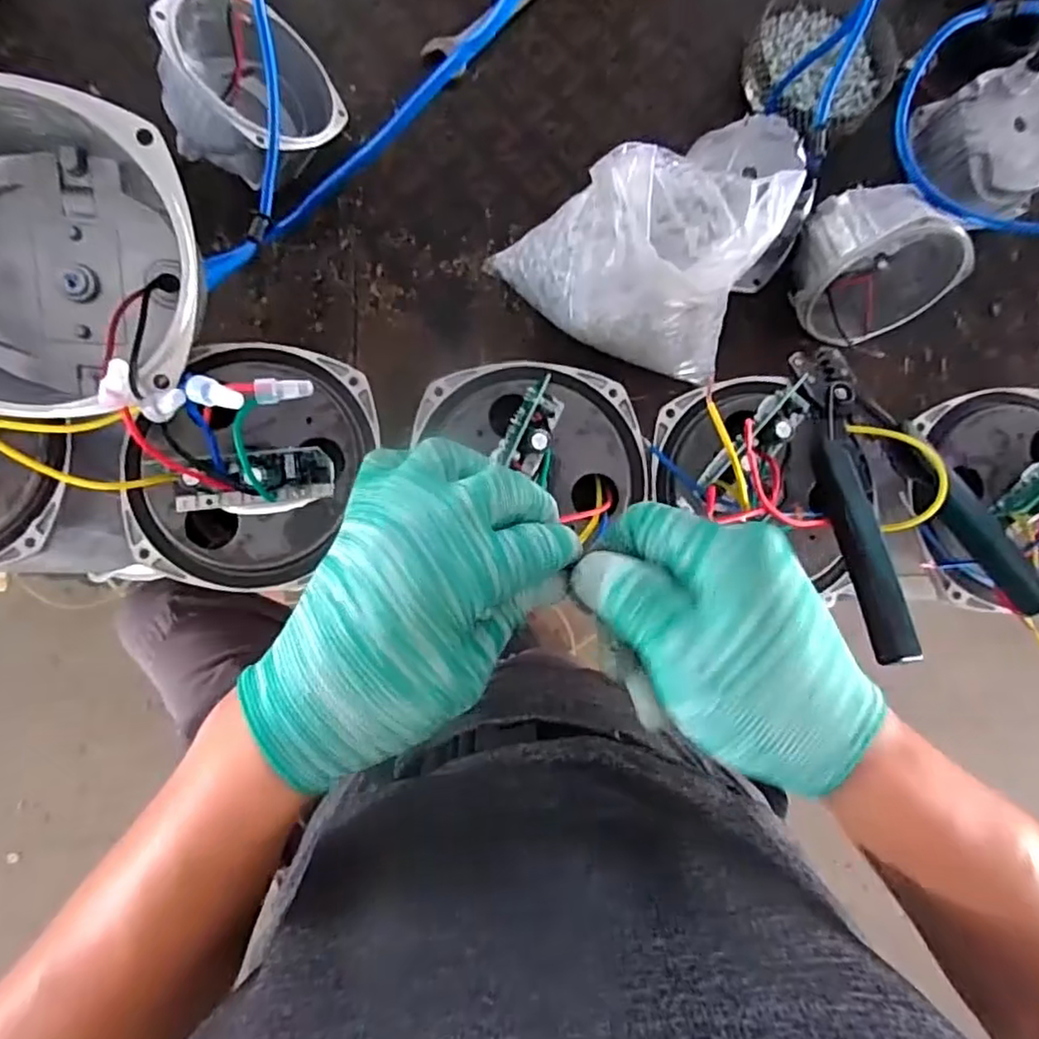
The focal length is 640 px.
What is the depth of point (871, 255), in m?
0.529
